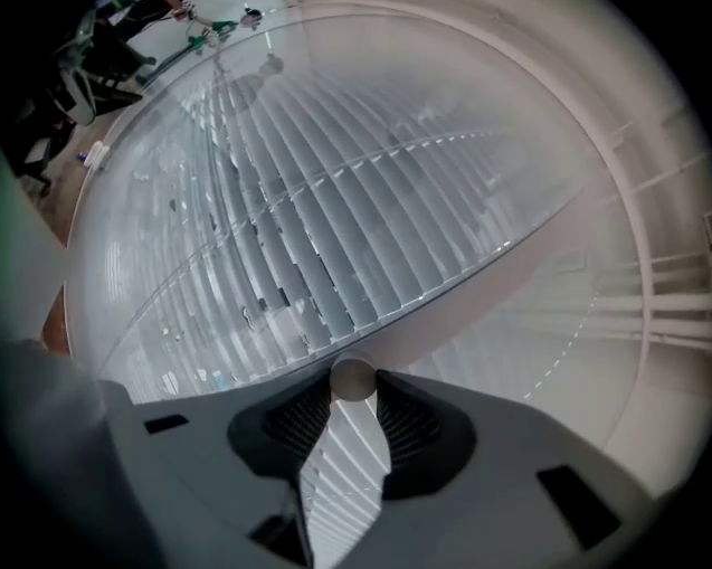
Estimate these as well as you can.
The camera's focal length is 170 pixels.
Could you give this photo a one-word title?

Blinds

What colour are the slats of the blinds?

The slats are a pale bluish grey.

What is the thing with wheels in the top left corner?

Probably an office chair

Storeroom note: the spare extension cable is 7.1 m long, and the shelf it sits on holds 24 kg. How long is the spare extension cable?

7.1 m

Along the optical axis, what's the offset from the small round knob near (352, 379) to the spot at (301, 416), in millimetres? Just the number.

-38

